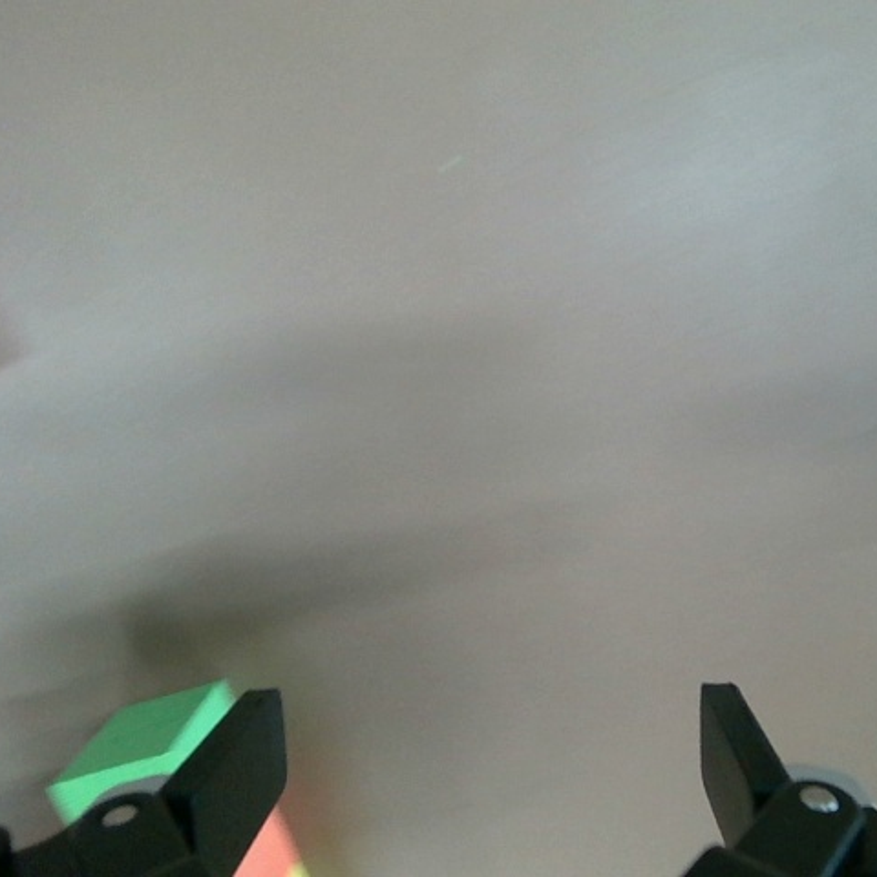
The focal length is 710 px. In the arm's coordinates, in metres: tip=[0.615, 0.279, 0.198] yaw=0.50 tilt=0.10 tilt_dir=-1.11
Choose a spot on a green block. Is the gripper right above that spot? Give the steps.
Green block: pixel (147, 739)
Spot straight below the gripper: (515, 472)
Gap right in the picture ≈ -0.182 m
Gap up in the picture ≈ -0.120 m
Picture right, in the arm's axes = (cos(yaw), sin(yaw)) = (cos(0.50), sin(0.50)) = (0.878, 0.479)
Picture up, in the arm's axes = (-sin(yaw), cos(yaw)) = (-0.479, 0.878)
Move = gap right × picture right + gap up × picture up = -0.182 × (0.878, 0.479) + (-0.120) × (-0.479, 0.878) = (-0.102, -0.193) m
Target = tip + move = (0.615, 0.279) + (-0.102, -0.193) = (0.513, 0.086) m
Distance to move = √((-0.102)² + (-0.193)²) = 0.218 m
Lined up (within 0.02 m)? 0.218 ≥ 0.02, so no
